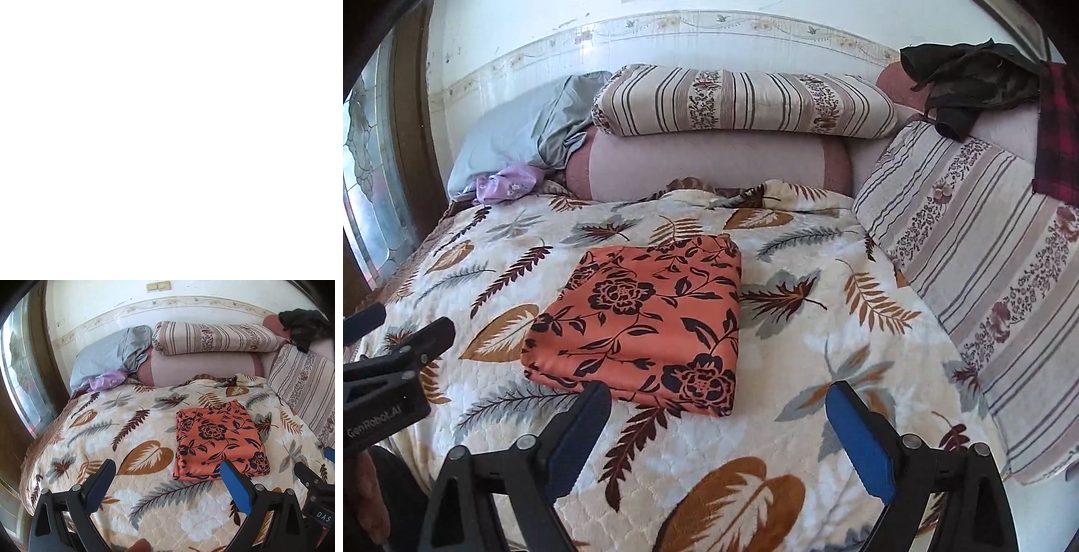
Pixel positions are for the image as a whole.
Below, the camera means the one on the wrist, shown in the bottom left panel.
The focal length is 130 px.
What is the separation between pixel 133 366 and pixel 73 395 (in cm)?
48.2

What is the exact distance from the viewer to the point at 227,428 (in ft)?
1.051

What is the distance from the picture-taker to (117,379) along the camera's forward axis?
68.0 centimetres

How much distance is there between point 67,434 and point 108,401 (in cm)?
28.4

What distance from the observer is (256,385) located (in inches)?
24.36

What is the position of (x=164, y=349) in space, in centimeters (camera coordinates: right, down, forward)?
(-1.5, -35.0, 61.3)

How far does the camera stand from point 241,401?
51.5 cm

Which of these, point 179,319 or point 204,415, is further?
point 179,319

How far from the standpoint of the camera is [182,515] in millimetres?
204

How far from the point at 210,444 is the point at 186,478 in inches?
3.87

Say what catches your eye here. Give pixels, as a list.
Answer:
- patterned glass pane (23, 381)

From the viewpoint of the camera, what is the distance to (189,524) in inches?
7.30

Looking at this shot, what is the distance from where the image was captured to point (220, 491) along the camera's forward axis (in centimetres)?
23.3

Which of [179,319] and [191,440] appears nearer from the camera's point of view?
[191,440]

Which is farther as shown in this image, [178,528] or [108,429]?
[108,429]

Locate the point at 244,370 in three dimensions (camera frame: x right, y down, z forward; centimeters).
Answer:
(46.7, -28.3, 64.8)

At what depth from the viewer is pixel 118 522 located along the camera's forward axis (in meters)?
0.193

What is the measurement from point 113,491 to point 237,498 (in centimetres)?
29.3
